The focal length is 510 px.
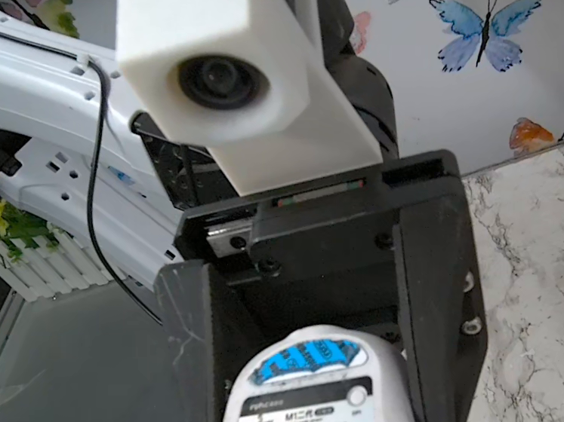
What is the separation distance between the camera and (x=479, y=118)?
2.338ft

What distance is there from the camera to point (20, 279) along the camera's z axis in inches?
35.37

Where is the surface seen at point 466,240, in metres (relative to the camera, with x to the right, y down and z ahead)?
(0.055, 0.008, 0.143)

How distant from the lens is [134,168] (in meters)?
0.324

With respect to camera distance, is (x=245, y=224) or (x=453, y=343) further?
(x=245, y=224)

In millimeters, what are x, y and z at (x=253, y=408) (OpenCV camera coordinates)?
(-7, 49, 131)

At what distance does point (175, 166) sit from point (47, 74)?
0.102 metres

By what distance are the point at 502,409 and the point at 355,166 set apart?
37.8 cm

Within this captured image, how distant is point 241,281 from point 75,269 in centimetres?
75.5

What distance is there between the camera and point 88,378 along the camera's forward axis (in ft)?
2.399

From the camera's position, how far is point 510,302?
51.6 cm

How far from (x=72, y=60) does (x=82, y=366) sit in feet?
1.763

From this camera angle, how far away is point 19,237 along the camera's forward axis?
824 mm

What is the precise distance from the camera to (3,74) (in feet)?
1.077

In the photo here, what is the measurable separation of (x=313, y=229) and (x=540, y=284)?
0.454 m

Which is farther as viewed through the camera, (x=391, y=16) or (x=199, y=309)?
(x=391, y=16)

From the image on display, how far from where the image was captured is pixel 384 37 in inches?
26.29

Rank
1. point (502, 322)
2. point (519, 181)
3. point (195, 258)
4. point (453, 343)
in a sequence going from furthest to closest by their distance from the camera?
point (519, 181) → point (502, 322) → point (195, 258) → point (453, 343)

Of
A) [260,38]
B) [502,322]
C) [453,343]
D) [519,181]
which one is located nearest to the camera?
[260,38]

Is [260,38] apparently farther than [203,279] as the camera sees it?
No

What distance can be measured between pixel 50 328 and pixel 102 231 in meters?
0.515

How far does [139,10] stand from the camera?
0.362 feet

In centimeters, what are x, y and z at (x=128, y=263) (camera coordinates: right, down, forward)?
(-11.6, 4.2, 42.4)
